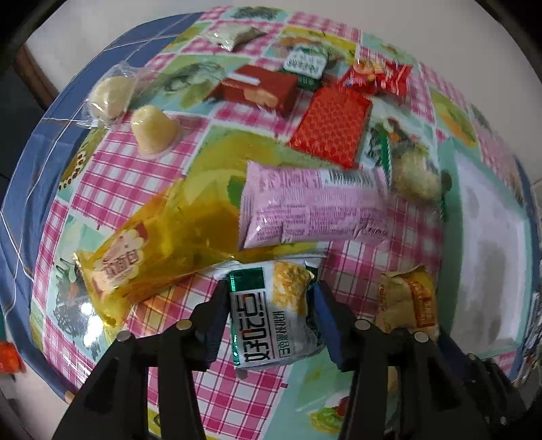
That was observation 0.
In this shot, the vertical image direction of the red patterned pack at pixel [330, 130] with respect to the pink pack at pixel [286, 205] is up.
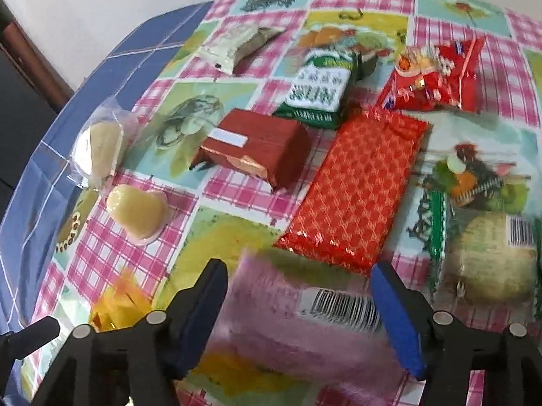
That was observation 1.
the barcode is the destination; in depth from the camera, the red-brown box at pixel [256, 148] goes closer
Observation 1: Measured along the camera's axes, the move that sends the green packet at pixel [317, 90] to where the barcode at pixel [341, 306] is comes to 0.004 meters right, 0.119 meters down and 0.079 meters back.
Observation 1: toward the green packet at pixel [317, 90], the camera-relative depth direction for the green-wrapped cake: farther
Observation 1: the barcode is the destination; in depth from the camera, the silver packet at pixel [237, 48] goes closer
